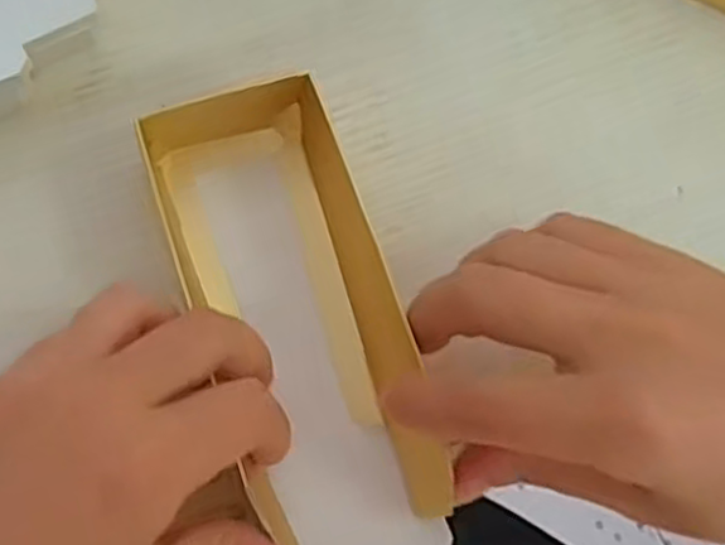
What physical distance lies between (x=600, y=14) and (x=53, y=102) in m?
0.20

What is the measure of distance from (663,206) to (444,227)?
76 millimetres

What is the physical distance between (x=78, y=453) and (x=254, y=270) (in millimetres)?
100

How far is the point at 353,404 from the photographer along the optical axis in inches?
10.77

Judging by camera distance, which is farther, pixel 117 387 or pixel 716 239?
pixel 716 239

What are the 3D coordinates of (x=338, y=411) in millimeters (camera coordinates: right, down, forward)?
(-8, 43, 272)

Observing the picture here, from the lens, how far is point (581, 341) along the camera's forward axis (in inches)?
8.49

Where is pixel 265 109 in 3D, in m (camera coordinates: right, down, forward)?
(-0.033, -0.055, 0.287)

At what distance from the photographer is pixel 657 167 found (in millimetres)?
314

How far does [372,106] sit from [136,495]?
0.17 meters

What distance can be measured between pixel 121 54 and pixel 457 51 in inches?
4.77

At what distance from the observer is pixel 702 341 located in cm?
21.8

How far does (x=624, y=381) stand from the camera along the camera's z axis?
210 mm

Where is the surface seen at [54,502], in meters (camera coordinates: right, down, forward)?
(-0.069, 0.052, 0.188)

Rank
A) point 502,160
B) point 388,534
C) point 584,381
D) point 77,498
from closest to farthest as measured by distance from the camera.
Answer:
1. point 77,498
2. point 584,381
3. point 388,534
4. point 502,160

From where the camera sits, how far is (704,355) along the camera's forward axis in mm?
216

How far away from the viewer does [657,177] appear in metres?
0.31

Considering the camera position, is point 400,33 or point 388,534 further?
point 400,33

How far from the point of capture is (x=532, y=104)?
1.030ft

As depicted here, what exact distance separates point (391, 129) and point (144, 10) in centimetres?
9.8

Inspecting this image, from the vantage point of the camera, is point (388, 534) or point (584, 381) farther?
point (388, 534)

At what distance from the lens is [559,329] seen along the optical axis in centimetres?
21.8

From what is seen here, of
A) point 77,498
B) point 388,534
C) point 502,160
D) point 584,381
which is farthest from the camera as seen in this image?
point 502,160
